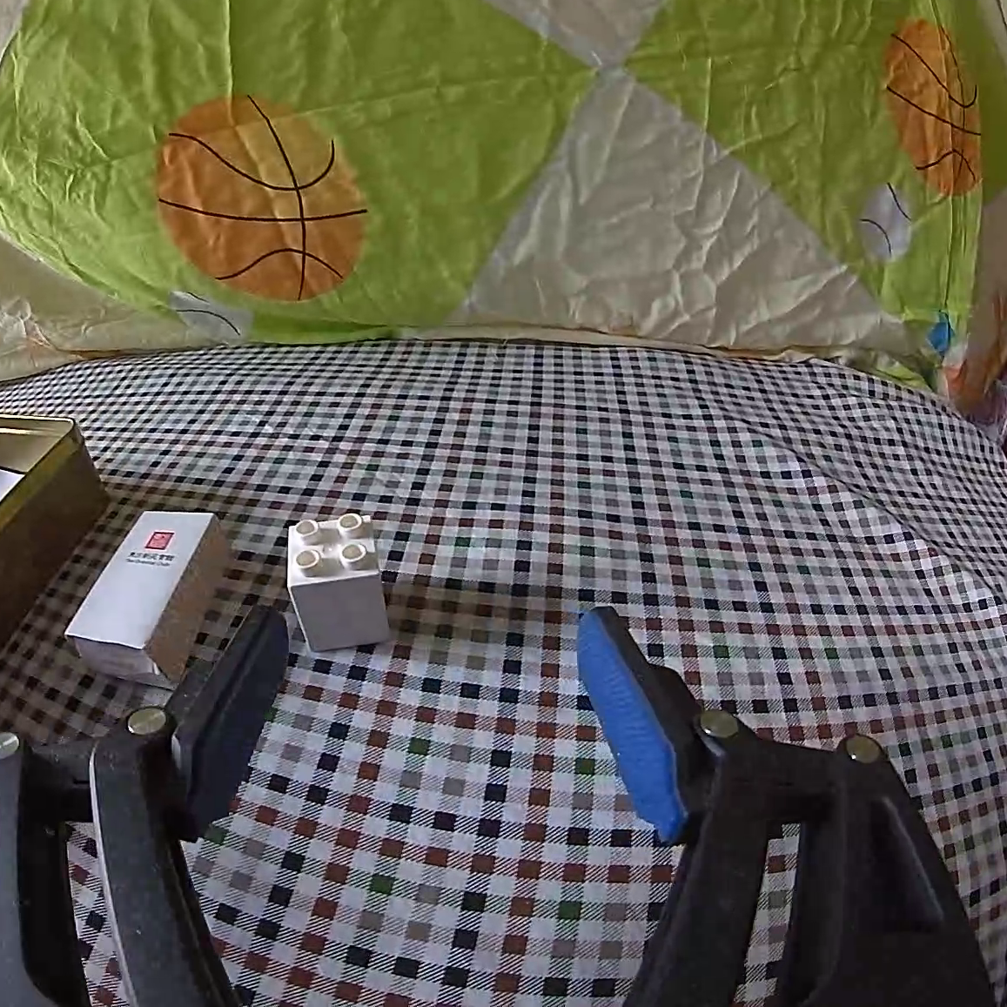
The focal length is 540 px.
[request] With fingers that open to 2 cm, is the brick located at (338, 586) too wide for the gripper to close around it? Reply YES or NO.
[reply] YES
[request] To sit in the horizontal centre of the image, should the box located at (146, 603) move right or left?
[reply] right
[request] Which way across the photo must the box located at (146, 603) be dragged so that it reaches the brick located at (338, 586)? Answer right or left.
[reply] right
